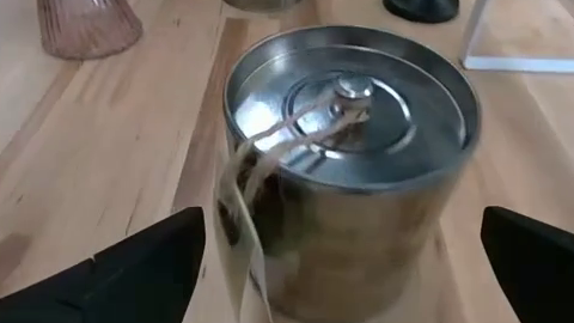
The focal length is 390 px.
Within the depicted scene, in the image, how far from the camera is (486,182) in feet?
0.67

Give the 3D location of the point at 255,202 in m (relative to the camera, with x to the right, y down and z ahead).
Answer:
(-0.009, 0.012, 0.110)

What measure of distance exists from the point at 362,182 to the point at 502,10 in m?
0.34

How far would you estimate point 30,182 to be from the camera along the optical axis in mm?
207

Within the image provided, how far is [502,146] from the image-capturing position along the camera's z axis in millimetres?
224

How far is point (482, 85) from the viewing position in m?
0.26

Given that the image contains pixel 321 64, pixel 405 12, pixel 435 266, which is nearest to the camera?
pixel 321 64

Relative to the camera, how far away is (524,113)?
245 millimetres

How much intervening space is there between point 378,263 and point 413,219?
0.073 feet

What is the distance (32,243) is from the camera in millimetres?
183

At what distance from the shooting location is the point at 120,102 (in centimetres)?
25.1

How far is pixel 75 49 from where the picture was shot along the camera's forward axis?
0.28 metres

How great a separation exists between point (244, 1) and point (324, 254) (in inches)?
10.65

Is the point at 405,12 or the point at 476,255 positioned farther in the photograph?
the point at 405,12

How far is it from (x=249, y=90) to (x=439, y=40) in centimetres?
24.3

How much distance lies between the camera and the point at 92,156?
219 millimetres

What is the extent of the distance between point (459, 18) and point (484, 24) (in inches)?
0.87

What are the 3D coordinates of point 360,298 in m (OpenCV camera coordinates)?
(0.027, 0.051, 0.141)

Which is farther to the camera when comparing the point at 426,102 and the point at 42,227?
the point at 42,227

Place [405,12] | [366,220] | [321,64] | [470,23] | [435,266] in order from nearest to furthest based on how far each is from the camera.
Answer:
1. [366,220]
2. [321,64]
3. [435,266]
4. [470,23]
5. [405,12]

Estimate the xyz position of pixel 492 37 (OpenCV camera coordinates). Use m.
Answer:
(0.170, -0.103, 0.306)

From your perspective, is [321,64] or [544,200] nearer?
[321,64]
